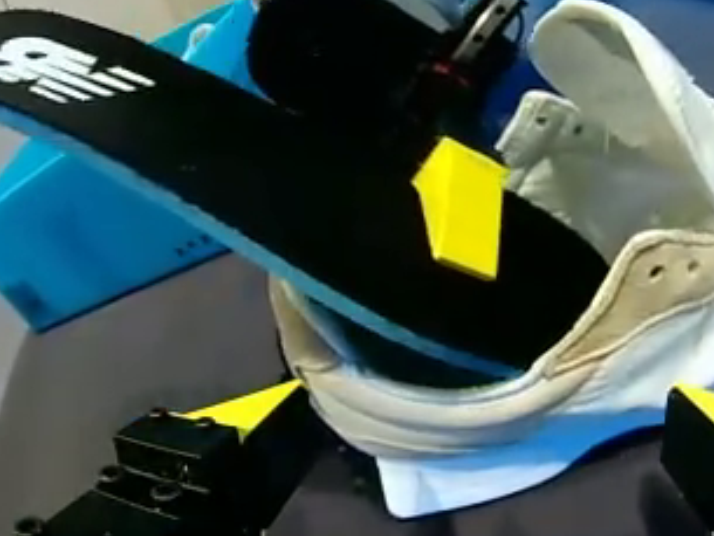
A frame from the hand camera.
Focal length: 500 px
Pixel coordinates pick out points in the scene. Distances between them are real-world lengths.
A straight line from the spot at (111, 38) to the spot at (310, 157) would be 7.1 cm long.
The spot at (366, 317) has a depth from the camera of 11.7 cm.
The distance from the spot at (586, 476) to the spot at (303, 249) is 14.9 cm.
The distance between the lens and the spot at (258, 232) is 11.2 cm.
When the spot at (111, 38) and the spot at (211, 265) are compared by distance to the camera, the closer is the spot at (111, 38).
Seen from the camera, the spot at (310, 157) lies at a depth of 13.5 cm.
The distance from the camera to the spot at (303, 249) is 11.6 cm.
